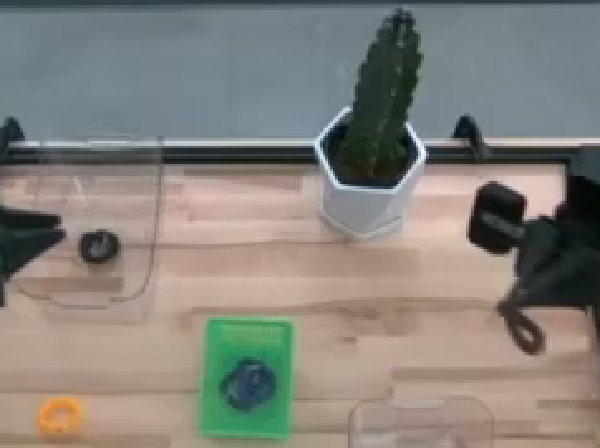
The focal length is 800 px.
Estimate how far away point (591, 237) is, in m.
0.668
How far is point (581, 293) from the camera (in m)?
0.656
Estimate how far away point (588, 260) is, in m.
0.633
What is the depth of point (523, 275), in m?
0.637
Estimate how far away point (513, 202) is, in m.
0.686
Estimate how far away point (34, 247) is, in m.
0.842
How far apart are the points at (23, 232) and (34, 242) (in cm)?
2.0
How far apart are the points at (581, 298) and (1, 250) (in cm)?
52.1
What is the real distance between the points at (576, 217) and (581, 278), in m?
0.054
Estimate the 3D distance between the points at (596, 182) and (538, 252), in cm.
7.1
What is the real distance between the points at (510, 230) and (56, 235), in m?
0.460
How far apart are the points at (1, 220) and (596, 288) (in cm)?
59.1
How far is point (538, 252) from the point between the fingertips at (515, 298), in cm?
5.1
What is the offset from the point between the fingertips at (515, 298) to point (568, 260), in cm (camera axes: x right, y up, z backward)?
4.6, 3.0, -1.3
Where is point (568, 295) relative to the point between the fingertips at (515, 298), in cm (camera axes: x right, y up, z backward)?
5.2, 0.1, -2.6
